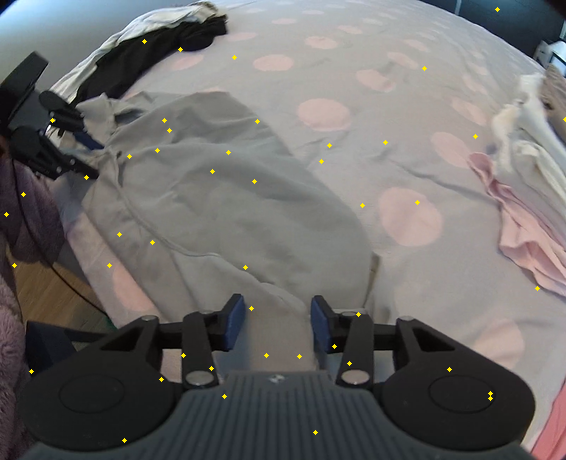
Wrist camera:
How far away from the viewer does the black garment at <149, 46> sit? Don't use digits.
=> Forty centimetres
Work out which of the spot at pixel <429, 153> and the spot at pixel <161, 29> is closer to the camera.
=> The spot at pixel <429, 153>
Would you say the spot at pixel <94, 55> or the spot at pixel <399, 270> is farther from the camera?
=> The spot at pixel <94, 55>
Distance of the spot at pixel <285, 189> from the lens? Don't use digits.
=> Twenty-three centimetres
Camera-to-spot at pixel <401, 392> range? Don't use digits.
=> Five centimetres
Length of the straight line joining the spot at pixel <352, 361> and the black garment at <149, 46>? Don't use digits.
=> Sixty-three centimetres
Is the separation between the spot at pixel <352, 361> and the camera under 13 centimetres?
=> Yes
